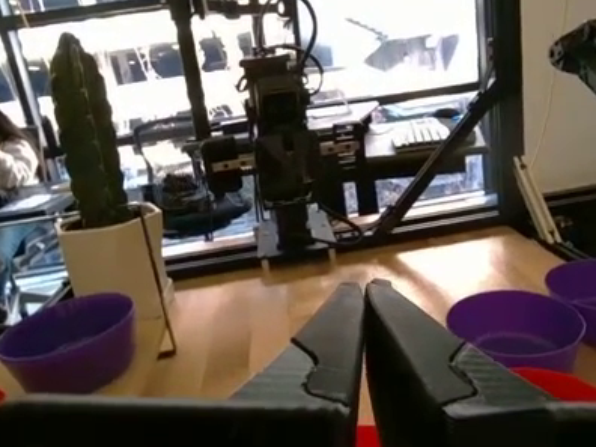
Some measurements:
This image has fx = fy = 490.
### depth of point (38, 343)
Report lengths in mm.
497 mm.

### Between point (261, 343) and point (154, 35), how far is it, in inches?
116.0 in.

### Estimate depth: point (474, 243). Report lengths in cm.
77.1 cm.

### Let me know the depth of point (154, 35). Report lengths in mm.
3060 mm.

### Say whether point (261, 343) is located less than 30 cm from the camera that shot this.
No.

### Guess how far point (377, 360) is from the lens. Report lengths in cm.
8.6 cm.

